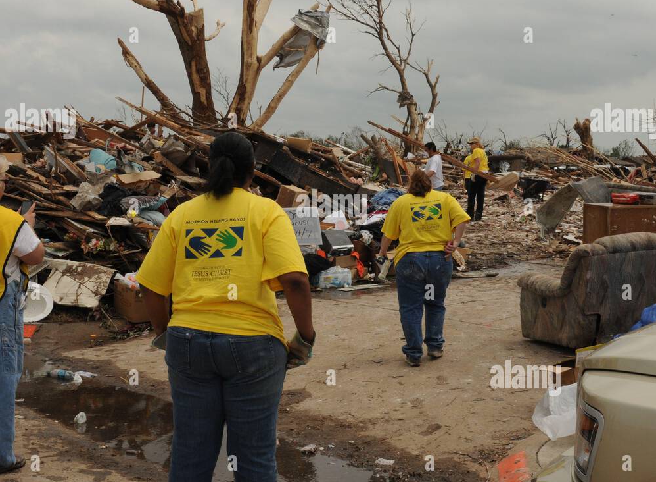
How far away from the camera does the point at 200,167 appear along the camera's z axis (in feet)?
44.0

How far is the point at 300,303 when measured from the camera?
10.1 feet

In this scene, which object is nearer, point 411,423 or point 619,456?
point 619,456

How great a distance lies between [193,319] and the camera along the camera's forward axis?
3.01 m

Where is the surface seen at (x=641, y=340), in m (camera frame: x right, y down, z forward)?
(1.07, 0.34, 2.55)

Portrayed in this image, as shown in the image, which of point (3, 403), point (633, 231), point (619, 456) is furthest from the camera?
point (633, 231)

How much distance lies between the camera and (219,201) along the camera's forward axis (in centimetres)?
310

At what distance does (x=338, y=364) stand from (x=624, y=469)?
502cm

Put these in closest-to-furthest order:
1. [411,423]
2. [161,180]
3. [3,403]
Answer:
[3,403], [411,423], [161,180]

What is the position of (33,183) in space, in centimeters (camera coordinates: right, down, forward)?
(-439, -86, 1113)

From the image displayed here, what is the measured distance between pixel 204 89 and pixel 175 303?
16164 mm

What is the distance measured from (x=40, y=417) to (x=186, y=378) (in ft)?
10.7

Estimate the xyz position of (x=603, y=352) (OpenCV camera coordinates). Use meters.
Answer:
(0.95, 0.39, 2.58)

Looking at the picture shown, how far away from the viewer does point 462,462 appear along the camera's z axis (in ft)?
15.5

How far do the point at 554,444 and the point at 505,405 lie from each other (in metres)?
0.95

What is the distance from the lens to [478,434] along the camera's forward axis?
5.15 m

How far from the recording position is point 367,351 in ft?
24.6

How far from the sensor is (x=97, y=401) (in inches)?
245

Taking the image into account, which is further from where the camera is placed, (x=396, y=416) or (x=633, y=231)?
(x=633, y=231)

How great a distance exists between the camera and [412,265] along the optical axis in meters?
6.68

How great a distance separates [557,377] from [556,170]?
19.3 metres

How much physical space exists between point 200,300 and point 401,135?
16.4m
